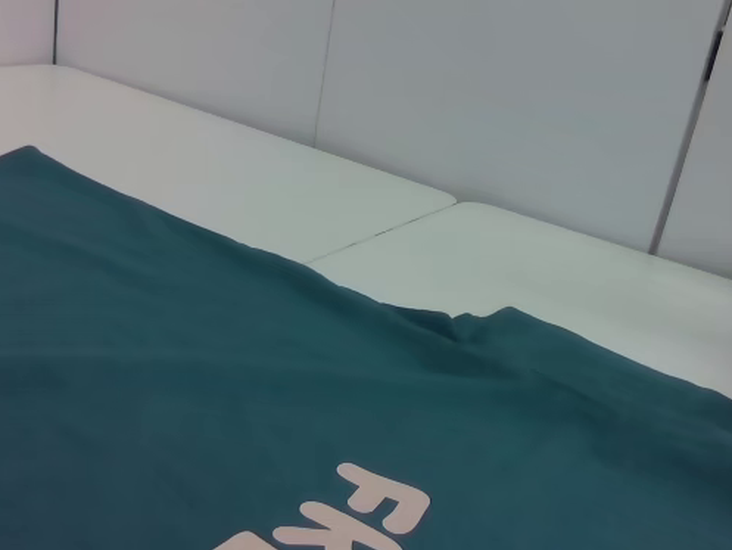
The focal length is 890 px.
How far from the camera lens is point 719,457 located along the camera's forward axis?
18.82 inches

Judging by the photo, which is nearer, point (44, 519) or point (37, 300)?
point (44, 519)

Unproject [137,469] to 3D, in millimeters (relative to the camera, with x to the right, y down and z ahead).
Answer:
(-101, 86, 402)

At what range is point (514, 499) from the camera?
0.427 m

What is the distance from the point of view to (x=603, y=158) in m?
0.837

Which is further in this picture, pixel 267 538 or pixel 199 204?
pixel 199 204

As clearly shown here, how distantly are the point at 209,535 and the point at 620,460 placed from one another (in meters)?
0.222

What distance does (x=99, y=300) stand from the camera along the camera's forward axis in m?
0.554

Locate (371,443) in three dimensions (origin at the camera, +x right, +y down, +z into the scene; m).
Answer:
(0.003, 0.084, 0.451)

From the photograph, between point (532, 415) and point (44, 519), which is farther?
point (532, 415)

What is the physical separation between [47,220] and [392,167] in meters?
0.398

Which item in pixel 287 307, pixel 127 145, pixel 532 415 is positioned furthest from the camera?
pixel 127 145

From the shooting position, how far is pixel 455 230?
0.799 m

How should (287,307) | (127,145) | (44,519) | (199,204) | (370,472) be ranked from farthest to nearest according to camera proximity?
(127,145) > (199,204) > (287,307) > (370,472) > (44,519)

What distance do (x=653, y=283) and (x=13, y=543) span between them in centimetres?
55.8

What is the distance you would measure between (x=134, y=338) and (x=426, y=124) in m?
0.488

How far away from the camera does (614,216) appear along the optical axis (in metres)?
0.844

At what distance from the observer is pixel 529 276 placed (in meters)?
0.719

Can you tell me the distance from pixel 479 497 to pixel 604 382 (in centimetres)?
16.3

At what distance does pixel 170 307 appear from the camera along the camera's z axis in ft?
1.833

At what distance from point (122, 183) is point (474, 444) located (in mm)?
436

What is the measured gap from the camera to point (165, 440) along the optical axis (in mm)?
426

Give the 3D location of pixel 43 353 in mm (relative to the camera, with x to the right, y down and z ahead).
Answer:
(-171, 42, 484)
